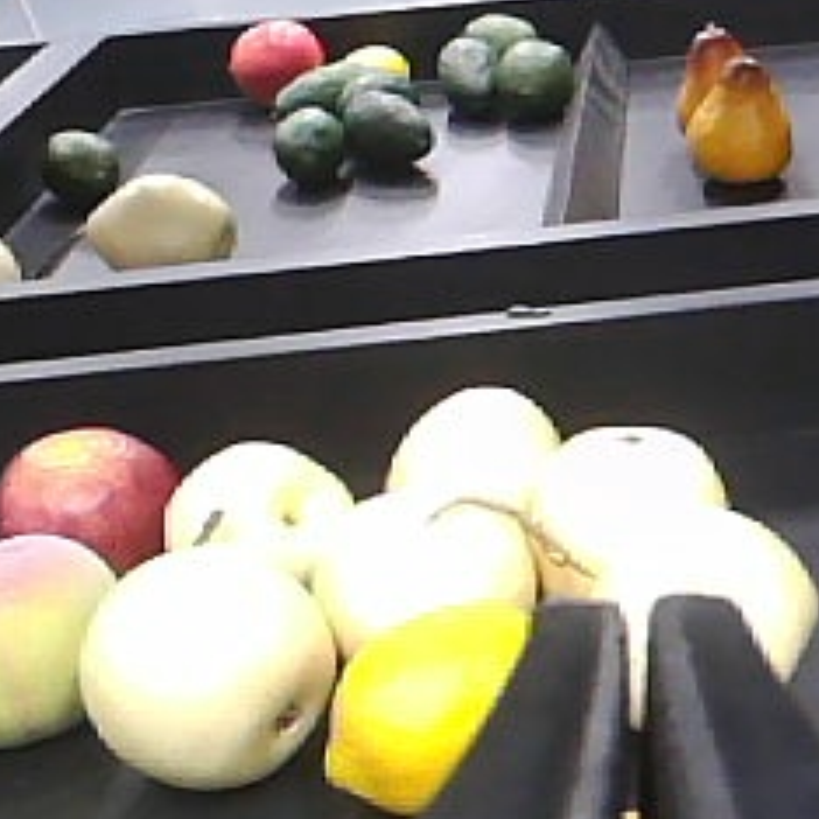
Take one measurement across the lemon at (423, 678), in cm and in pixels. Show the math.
Real size: about 7.1 cm
Edges: (359, 797), (464, 604)
Size in pixels = sqrt((464 - 359)^2 + (797 - 604)^2) = 220 px
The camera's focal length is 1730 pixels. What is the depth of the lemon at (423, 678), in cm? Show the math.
Depth = focal length * real size / size in pixels = 1730 * 7.1 / 220 = 55.8 cm
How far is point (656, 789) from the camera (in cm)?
10.4
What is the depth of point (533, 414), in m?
0.737
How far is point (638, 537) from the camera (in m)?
0.614
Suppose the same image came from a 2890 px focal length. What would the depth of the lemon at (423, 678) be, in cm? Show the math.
Depth = focal length * real size / size in pixels = 2890 * 7.1 / 220 = 93.3 cm
